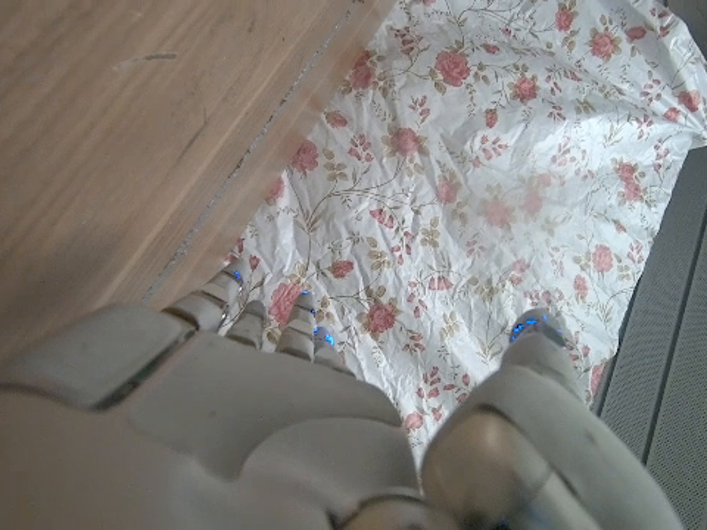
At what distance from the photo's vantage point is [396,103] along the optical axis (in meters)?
0.70

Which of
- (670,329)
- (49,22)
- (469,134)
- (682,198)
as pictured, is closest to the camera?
(49,22)

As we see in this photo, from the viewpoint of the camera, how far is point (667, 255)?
1.56 metres

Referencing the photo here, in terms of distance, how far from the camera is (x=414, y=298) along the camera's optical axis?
669mm

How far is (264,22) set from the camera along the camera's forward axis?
0.22 m

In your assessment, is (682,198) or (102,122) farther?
(682,198)

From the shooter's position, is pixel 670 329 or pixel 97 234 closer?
pixel 97 234

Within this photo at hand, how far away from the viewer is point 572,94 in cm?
81.0

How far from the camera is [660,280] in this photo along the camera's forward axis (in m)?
1.54

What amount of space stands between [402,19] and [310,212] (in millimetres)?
488

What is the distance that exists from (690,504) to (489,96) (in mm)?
1379

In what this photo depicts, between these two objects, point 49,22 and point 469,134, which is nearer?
point 49,22

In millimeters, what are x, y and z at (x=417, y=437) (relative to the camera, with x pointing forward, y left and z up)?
(640, -125, -316)

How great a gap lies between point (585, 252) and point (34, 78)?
37.68 inches

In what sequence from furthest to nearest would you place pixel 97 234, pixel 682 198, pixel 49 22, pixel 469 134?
1. pixel 682 198
2. pixel 469 134
3. pixel 97 234
4. pixel 49 22

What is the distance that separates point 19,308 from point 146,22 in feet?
0.43

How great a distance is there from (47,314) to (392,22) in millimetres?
840

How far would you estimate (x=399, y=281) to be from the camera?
2.178ft

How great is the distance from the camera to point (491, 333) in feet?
2.35

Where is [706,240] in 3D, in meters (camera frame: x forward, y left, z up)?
(1.486, -1.526, 0.095)

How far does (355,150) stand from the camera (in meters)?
0.67

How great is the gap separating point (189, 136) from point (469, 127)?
0.66m

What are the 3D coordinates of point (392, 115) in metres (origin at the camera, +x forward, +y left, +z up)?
(0.697, -0.080, 0.287)
